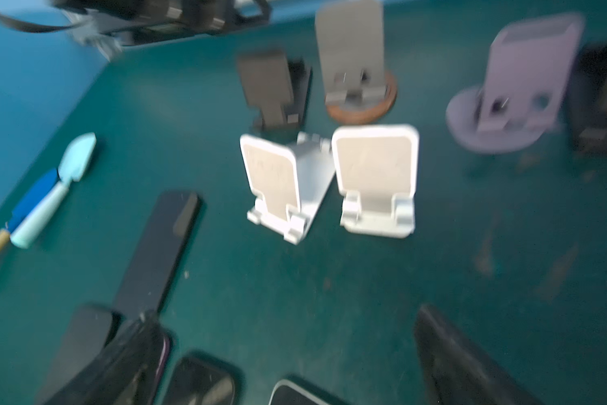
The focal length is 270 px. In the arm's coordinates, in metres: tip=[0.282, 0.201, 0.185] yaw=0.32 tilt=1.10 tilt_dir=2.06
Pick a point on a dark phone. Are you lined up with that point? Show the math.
Dark phone: pixel (198, 403)
Where the gripper would land, going straight down: (348, 349)
Gap right in the image ≈ -0.138 m
Gap up in the image ≈ -0.035 m
Image right, in the arm's axes = (cos(yaw), sin(yaw)) = (cos(0.32), sin(0.32)) = (0.949, 0.315)
Image up, in the arm's axes = (-sin(yaw), cos(yaw)) = (-0.315, 0.949)
Move = gap right × image right + gap up × image up = -0.138 × (0.949, 0.315) + (-0.035) × (-0.315, 0.949) = (-0.120, -0.077) m
New position = tip + move = (0.282, 0.201) + (-0.120, -0.077) = (0.162, 0.124) m
Distance to move = √((-0.120)² + (-0.077)²) = 0.143 m
Lined up (within 0.02 m)? 0.143 ≥ 0.02, so no
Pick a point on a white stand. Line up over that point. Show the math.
White stand: pixel (290, 171)
Where the gripper would land, going straight down: (348, 349)
Gap right in the image ≈ -0.024 m
Gap up in the image ≈ 0.128 m
Image right, in the arm's axes = (cos(yaw), sin(yaw)) = (cos(0.32), sin(0.32)) = (0.949, 0.315)
Image up, in the arm's axes = (-sin(yaw), cos(yaw)) = (-0.315, 0.949)
Move = gap right × image right + gap up × image up = -0.024 × (0.949, 0.315) + 0.128 × (-0.315, 0.949) = (-0.063, 0.114) m
New position = tip + move = (0.282, 0.201) + (-0.063, 0.114) = (0.219, 0.315) m
Distance to move = √((-0.063)² + 0.114²) = 0.130 m
Lined up to begin with (within 0.02 m)? 0.130 ≥ 0.02, so no
